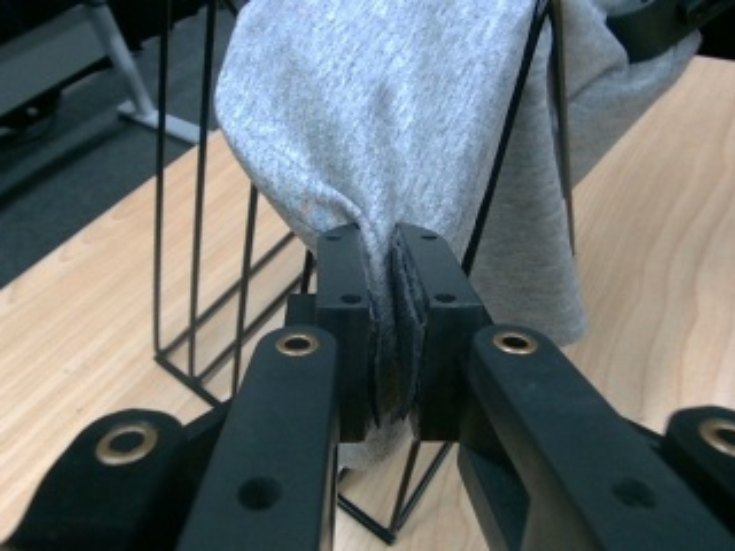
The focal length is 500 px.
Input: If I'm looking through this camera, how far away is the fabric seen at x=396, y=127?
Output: In this image, the depth of the fabric seen at x=396, y=127 is roughly 143 mm.
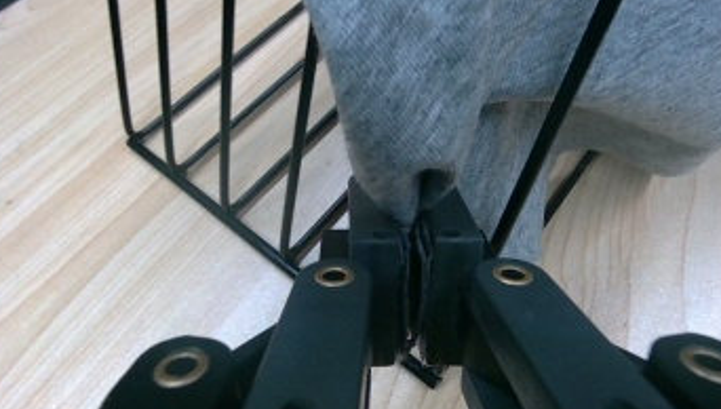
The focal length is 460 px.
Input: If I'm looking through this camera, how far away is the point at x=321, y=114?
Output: In this image, the depth of the point at x=321, y=114 is roughly 204 mm.
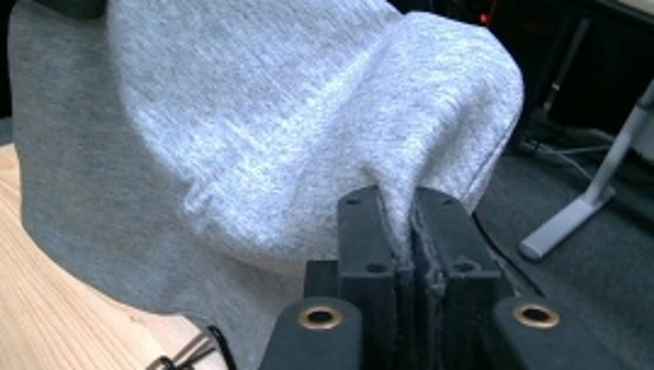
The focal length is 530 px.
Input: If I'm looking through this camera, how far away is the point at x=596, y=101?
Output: In this image, the depth of the point at x=596, y=101 is roughly 1893 mm.
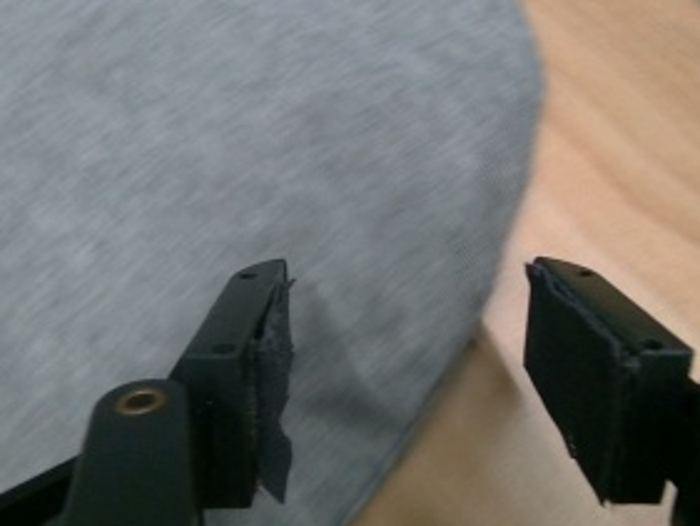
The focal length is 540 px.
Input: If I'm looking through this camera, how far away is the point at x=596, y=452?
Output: In this image, the depth of the point at x=596, y=452 is roughly 72 mm.
